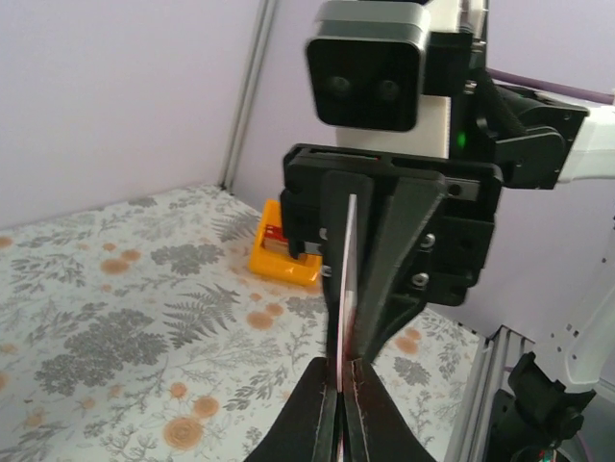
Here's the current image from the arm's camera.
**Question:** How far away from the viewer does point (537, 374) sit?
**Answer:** around 495 mm

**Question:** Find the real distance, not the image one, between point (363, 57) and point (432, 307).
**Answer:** around 803 mm

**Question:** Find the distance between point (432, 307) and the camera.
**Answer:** around 874 mm

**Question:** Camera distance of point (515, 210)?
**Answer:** around 764 mm

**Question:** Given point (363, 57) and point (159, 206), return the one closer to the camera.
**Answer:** point (363, 57)

